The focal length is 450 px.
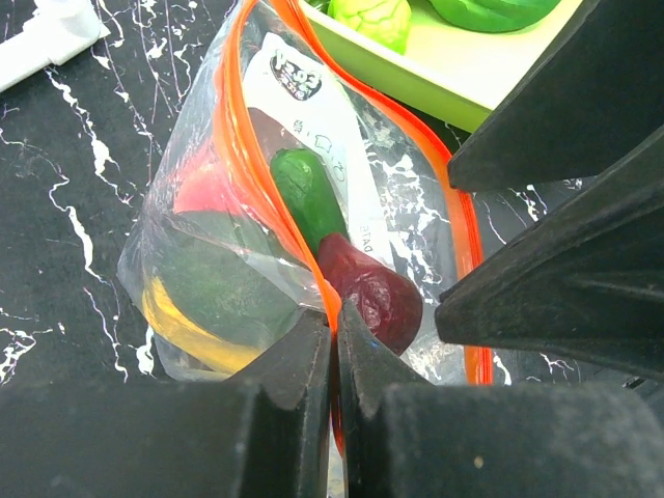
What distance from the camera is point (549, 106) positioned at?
15.0 centimetres

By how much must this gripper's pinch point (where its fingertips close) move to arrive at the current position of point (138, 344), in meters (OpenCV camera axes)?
(-0.143, 0.052, 0.183)

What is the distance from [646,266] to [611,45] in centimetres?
8.4

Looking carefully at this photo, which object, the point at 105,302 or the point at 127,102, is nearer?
the point at 105,302

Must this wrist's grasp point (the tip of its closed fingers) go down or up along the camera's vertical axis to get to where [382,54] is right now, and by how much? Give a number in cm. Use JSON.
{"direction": "up", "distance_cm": 15.8}

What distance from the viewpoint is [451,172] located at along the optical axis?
0.17m

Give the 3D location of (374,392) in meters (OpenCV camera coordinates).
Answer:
(0.007, 0.023, 0.073)

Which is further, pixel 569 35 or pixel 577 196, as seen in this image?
pixel 569 35

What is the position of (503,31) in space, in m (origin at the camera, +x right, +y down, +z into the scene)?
(0.167, -0.210, 0.430)

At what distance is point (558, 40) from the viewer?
0.14 m

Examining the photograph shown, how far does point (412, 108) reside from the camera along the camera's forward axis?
0.40 metres

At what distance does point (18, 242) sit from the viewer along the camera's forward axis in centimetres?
33.1

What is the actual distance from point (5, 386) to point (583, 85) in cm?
38.3

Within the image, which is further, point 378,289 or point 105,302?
point 105,302

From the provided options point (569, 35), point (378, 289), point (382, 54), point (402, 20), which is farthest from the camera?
point (402, 20)

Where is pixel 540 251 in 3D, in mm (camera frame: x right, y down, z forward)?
(43, 1, 93)

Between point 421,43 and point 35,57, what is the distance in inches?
12.55

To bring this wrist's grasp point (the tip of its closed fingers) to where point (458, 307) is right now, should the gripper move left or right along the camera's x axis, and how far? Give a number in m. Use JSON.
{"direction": "right", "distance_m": 0.031}

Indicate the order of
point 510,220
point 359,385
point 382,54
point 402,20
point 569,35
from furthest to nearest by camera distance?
point 510,220 > point 402,20 > point 382,54 > point 569,35 > point 359,385

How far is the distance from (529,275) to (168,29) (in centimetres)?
38.7

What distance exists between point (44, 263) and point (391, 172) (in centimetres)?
28.2

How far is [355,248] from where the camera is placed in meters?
0.20

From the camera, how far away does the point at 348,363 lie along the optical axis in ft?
0.29

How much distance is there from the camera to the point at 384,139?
39.6 cm

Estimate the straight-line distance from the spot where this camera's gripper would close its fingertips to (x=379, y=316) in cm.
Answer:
2.7

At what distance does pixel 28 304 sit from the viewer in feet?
1.06

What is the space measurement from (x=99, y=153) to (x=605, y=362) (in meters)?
0.36
